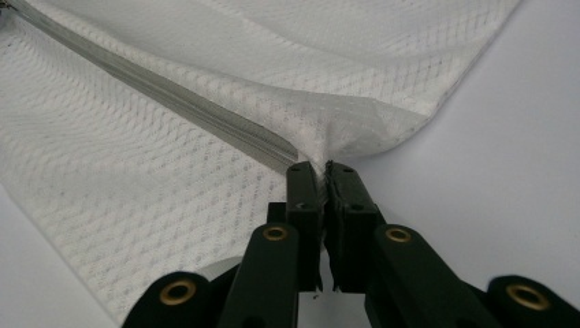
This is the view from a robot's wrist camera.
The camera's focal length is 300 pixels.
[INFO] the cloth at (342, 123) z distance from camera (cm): 13.2
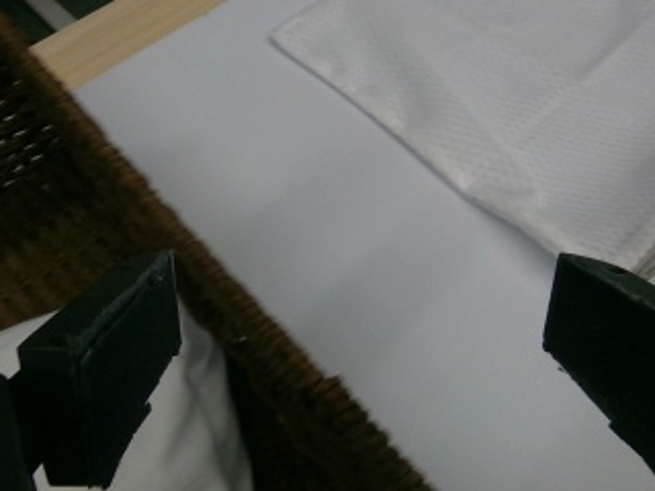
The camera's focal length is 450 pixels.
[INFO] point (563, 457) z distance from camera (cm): 22.7
